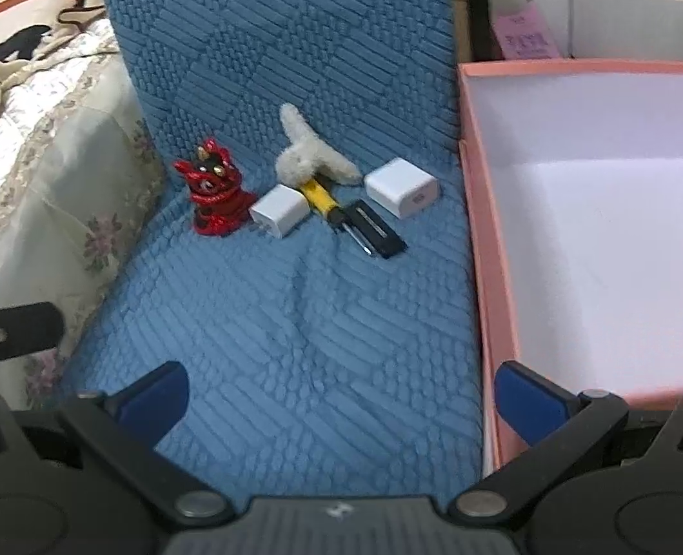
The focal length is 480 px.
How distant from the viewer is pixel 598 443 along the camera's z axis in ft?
0.235

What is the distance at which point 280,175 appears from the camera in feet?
1.471

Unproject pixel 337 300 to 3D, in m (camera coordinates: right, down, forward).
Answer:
(-0.003, 0.018, 0.382)

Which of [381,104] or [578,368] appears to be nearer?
[578,368]

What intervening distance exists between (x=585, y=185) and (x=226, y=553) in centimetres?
44.9

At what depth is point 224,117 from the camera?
0.454 meters

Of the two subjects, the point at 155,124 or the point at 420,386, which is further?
the point at 155,124

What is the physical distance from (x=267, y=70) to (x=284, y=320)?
0.771 feet

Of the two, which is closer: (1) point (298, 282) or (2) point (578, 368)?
(2) point (578, 368)

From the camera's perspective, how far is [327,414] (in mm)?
318

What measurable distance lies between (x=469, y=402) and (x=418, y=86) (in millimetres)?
282

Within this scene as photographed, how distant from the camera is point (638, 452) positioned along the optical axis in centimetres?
8.0

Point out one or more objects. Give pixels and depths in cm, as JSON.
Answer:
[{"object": "red figurine", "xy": [215, 197], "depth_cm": 43.0}, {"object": "open pink box", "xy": [651, 232], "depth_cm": 35.4}, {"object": "white charger", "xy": [278, 210], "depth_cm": 42.7}]

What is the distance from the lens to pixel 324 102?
434 millimetres

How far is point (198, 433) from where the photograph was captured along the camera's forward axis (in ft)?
1.055

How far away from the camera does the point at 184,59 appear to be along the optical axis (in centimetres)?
41.8

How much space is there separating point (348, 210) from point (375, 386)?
0.554ft

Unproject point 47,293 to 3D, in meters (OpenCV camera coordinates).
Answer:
(-0.253, 0.016, 0.356)
